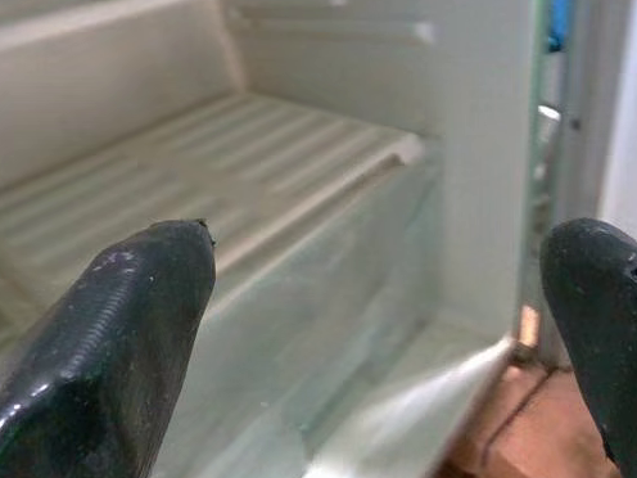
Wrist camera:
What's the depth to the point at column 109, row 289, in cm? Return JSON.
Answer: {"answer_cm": 7.0}
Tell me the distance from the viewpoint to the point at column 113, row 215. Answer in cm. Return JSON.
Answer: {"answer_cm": 38.3}
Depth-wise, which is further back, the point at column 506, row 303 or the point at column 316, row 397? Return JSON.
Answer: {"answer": "point at column 506, row 303"}
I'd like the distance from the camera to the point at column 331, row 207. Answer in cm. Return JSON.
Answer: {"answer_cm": 37.7}
